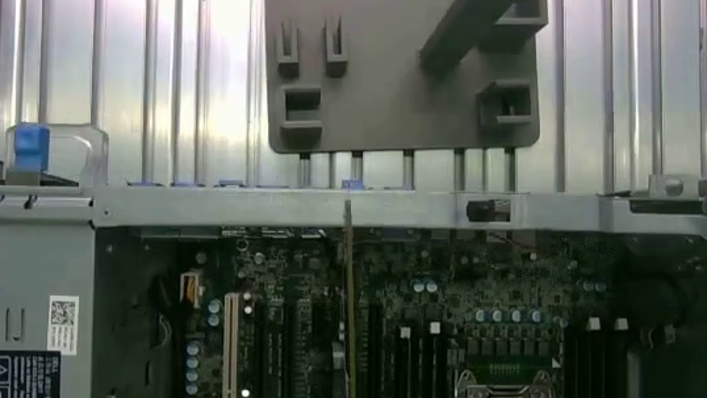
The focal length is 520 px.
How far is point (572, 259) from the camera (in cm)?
38.1
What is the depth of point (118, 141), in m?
0.39
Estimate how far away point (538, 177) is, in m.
0.40
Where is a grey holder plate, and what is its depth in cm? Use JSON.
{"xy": [404, 12], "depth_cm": 39.5}
